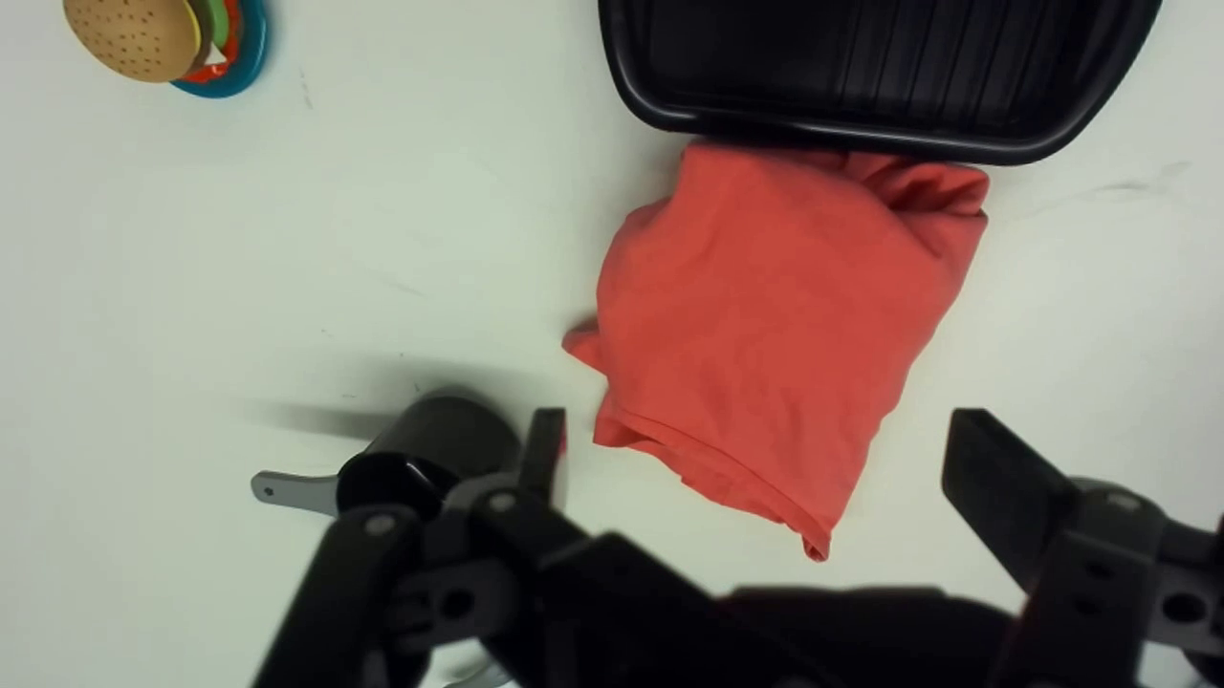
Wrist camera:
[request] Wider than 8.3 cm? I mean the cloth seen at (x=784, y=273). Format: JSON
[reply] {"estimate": true}
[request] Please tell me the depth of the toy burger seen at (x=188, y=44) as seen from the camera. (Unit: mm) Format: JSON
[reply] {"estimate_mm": 379}
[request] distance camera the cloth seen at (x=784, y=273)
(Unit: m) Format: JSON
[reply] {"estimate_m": 0.360}
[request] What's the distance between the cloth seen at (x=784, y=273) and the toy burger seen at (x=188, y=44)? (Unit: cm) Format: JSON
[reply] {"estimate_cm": 34.2}
